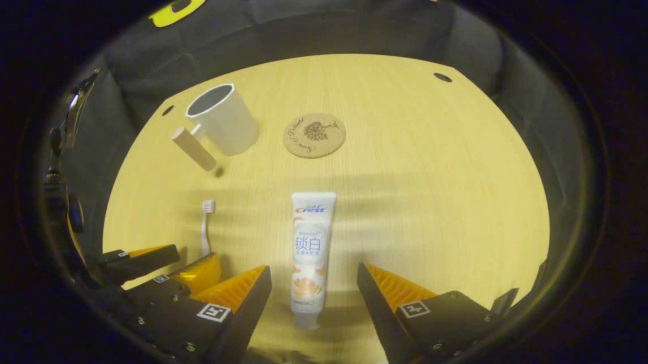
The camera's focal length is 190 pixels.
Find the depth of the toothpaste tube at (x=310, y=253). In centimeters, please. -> 17.2
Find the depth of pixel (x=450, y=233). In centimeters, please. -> 18.5
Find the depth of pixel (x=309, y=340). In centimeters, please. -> 13.8
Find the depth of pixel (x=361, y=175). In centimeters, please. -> 23.4
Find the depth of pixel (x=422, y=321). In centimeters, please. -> 5.1
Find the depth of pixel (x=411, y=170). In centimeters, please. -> 23.0
